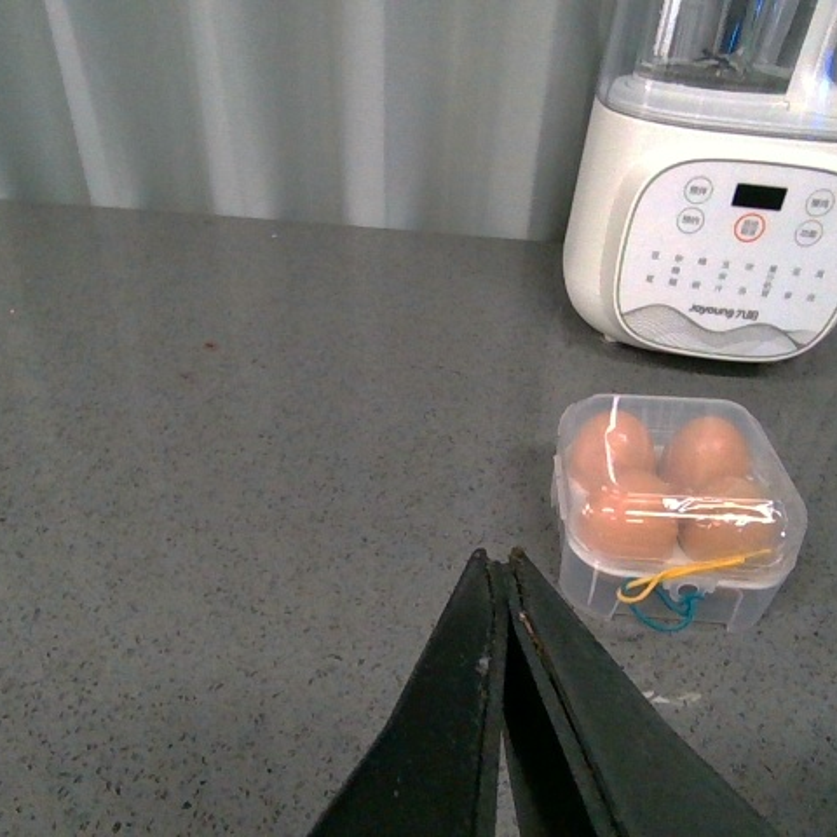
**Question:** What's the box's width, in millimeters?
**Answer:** 100 mm

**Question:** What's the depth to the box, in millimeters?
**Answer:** 313 mm

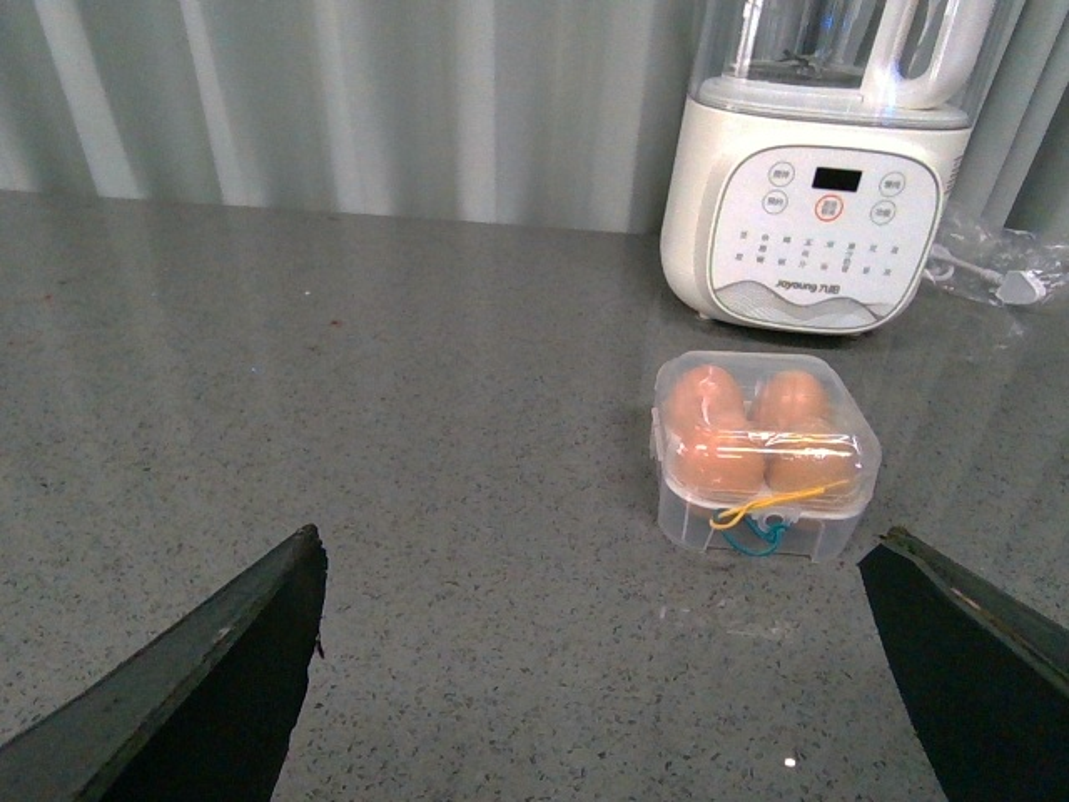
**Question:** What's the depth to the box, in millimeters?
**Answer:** 302 mm

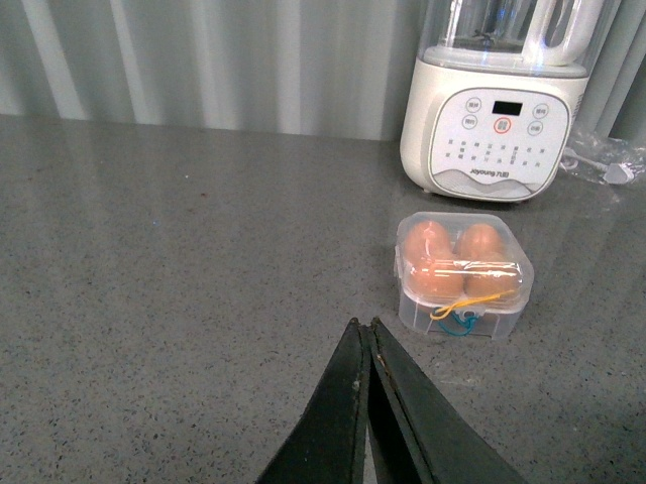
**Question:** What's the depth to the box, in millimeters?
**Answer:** 300 mm

